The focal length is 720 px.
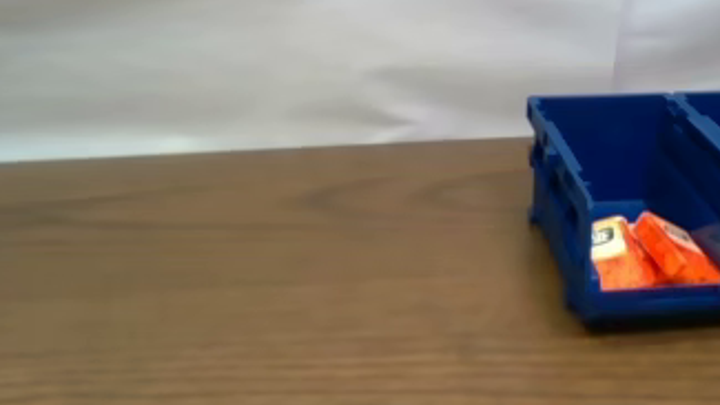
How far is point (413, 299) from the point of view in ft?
1.383

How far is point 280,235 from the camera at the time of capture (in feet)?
1.636

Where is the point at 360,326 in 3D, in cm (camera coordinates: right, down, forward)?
(0.1, 7.0, 40.2)

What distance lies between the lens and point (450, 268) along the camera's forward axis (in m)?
0.449

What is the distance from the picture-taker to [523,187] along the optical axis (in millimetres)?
546

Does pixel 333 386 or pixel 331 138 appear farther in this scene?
pixel 331 138

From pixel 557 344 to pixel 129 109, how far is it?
39.7 cm

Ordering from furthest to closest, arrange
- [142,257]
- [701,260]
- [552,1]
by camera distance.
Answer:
1. [552,1]
2. [142,257]
3. [701,260]

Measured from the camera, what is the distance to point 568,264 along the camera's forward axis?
0.384 m

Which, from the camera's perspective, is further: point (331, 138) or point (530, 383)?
point (331, 138)

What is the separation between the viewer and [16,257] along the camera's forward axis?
490mm

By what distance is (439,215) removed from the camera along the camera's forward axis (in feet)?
1.682

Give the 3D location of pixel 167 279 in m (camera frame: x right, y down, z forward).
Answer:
(-0.118, 0.049, 0.457)

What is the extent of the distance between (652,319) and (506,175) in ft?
0.677

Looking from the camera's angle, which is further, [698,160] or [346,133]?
[346,133]

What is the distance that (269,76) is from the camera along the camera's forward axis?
1.920 feet

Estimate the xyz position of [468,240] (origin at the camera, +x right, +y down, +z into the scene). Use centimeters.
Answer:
(7.4, 2.6, 47.9)

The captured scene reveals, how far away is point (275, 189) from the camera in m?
0.563

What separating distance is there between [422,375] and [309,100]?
29.5cm

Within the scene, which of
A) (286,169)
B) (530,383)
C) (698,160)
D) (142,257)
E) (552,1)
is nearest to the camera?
(530,383)

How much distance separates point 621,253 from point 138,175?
386 mm

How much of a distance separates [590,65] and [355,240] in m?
0.248

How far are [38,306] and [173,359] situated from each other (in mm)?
108
